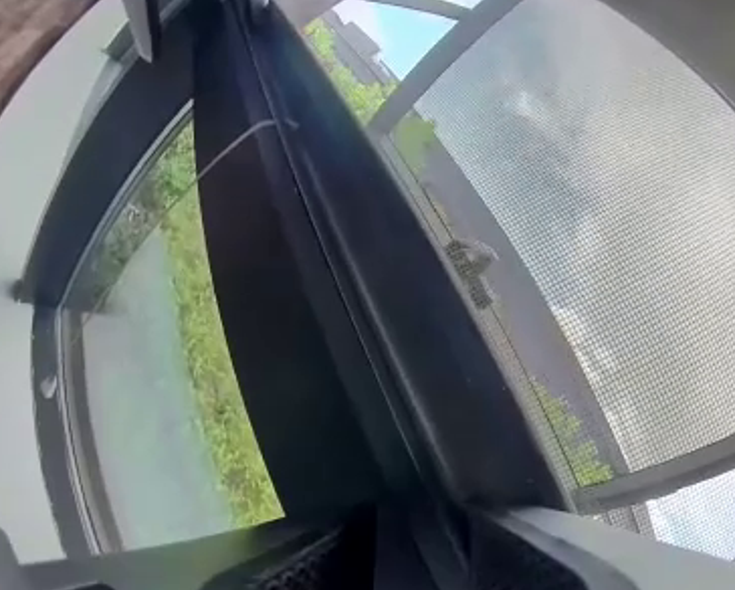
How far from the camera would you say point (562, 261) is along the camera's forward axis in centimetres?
37.0

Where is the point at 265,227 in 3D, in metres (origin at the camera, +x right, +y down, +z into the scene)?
(-0.051, -0.034, 0.154)

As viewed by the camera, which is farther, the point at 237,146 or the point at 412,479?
the point at 237,146

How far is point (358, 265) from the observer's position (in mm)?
128

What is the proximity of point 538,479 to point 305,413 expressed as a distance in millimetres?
97

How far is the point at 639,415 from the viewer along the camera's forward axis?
0.897 feet

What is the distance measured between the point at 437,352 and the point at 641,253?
37.1 centimetres

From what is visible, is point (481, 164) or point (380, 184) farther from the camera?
point (481, 164)

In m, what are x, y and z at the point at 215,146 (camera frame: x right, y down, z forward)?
(-0.105, -0.104, 0.202)

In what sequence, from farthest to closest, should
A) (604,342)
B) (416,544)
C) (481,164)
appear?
(481,164)
(604,342)
(416,544)

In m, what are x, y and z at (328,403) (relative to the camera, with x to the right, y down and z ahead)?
(-0.017, 0.043, 0.117)

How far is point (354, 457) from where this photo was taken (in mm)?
106

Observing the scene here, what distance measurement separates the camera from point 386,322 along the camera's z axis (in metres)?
0.117

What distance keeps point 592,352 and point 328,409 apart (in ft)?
1.232

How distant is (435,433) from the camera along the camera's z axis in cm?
10.0

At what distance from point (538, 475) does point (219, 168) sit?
0.781 feet

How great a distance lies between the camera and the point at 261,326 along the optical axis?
0.145 meters

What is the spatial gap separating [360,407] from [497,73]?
0.580 m

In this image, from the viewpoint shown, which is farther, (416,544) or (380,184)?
(380,184)

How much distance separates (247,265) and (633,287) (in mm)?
415

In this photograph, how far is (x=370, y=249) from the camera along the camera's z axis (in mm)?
128

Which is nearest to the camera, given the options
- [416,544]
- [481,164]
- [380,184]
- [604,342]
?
[416,544]

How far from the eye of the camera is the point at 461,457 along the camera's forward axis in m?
0.095
